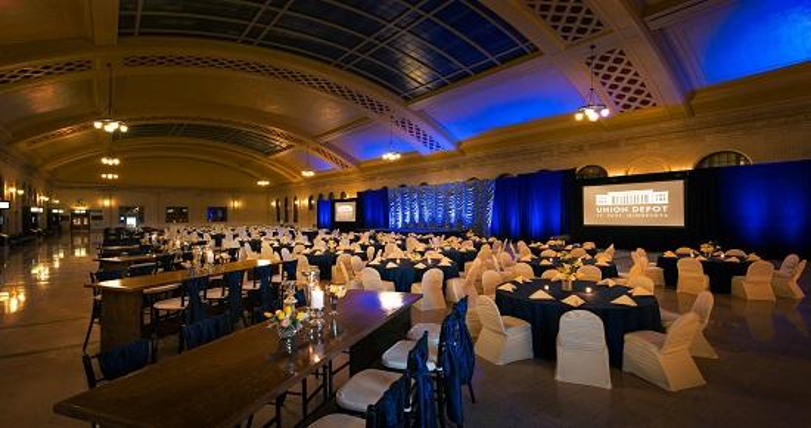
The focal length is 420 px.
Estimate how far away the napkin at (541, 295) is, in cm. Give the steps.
Opposite edges: (529, 297), (554, 298)
Physical span ≈ 29.1 cm
Apparent span = √((554 - 529)² + (298 - 297)²) = 25 px
Distance from the camera = focal length × physical span / apparent span = 420 × 29.1 / 25 = 488.9 cm
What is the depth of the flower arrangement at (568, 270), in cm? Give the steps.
Opposite edges: (559, 279), (581, 259)
Physical span ≈ 36.9 cm
Apparent span = √((581 - 559)² + (279 - 259)²) = 30 px
Distance from the camera = focal length × physical span / apparent span = 420 × 36.9 / 30 = 516.6 cm
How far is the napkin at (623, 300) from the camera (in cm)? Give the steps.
Opposite edges: (610, 301), (636, 305)
Physical span ≈ 28.5 cm
Apparent span = √((636 - 610)² + (305 - 301)²) = 26 px
Distance from the camera = focal length × physical span / apparent span = 420 × 28.5 / 26 = 460.4 cm
